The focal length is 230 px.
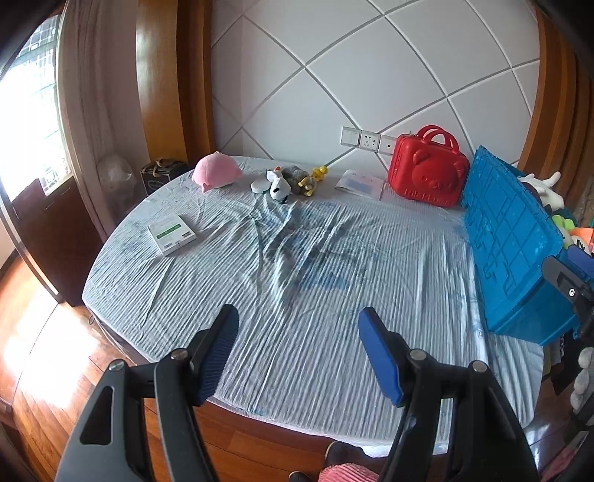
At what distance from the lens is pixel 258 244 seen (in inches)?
22.24

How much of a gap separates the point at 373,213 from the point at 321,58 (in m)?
0.67

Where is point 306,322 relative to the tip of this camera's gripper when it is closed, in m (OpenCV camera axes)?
(0.019, 0.100, 0.289)

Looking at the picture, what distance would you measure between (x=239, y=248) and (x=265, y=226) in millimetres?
104

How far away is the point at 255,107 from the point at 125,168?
97.8 centimetres

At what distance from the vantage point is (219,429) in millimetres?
765

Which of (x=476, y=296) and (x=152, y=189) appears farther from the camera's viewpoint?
(x=152, y=189)

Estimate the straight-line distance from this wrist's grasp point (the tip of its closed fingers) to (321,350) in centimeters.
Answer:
28.9

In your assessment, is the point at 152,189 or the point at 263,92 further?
the point at 152,189

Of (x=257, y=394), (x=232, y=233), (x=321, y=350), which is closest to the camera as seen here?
(x=257, y=394)

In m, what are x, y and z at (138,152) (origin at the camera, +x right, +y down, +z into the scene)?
(-1.087, -0.681, 1.183)

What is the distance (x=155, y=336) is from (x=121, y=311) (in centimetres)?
12.4

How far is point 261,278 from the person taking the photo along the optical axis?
1.605ft

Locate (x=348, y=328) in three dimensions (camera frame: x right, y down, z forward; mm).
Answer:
(100, 147, 411)

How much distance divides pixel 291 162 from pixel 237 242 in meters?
0.63

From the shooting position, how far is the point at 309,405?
306 millimetres

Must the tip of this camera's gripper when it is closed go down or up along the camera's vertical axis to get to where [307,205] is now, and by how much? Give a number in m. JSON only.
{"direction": "up", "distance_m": 0.176}

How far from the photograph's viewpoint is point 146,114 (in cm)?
83.5

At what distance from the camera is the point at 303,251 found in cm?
55.3

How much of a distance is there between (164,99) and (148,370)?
1.19m

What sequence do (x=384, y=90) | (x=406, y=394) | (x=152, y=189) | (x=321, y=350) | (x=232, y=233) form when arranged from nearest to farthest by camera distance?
(x=406, y=394)
(x=321, y=350)
(x=232, y=233)
(x=384, y=90)
(x=152, y=189)

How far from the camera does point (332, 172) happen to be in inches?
34.86

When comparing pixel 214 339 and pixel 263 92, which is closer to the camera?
pixel 214 339

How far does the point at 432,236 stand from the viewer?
0.63 m

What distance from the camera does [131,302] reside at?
0.41 m

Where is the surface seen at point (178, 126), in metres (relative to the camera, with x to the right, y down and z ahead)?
(-0.560, -0.595, 0.860)

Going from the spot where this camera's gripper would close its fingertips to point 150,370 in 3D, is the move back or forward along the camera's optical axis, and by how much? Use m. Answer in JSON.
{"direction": "back", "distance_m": 0.063}
